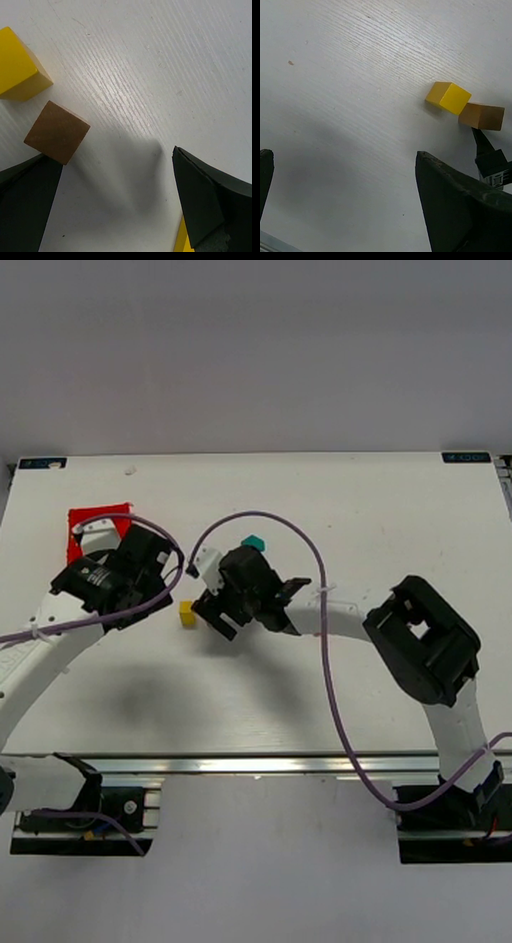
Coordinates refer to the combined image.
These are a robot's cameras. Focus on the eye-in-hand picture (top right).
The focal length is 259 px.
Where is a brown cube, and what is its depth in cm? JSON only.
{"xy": [482, 116], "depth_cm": 25.4}
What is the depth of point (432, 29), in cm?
28.8
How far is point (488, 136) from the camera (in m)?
0.310
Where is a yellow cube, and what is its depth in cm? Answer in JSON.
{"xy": [448, 96], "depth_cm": 25.1}
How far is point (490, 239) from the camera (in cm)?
6.7
